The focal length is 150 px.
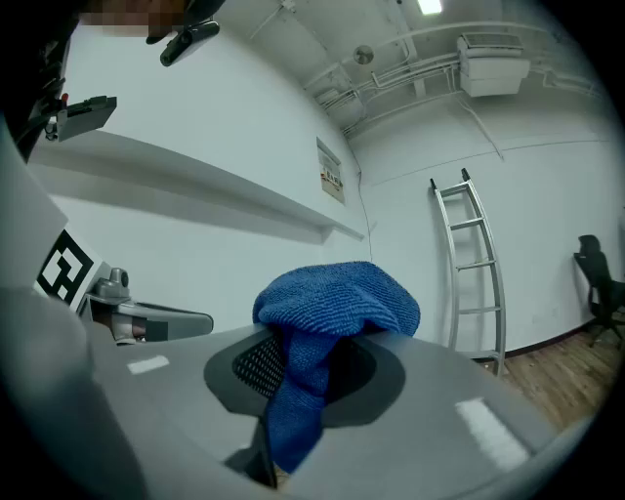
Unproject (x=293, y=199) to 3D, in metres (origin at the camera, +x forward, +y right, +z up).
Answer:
(0.732, -0.099, 0.248)

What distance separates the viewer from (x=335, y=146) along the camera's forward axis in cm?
144.6

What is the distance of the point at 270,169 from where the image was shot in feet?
2.109

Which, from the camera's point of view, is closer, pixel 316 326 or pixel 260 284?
pixel 316 326

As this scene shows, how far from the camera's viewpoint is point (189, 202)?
0.481 m

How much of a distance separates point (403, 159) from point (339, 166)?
856 mm

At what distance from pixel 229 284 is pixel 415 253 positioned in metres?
1.654

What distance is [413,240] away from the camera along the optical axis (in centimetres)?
139.7

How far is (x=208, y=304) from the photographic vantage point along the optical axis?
0.481 meters

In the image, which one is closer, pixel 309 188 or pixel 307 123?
pixel 309 188

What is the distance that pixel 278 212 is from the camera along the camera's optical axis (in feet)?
2.800

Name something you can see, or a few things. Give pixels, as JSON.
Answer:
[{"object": "cloth", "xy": [333, 305]}, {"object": "metal ladder", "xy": [475, 263]}, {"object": "dark chair", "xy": [601, 292]}]

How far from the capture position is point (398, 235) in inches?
58.99

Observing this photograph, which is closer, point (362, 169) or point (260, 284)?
point (260, 284)

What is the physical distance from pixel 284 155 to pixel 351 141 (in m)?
1.864

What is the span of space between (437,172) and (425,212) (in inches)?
20.07

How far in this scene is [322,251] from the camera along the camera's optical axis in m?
1.161

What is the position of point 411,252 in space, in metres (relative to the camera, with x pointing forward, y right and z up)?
(1.401, 1.055, -0.049)
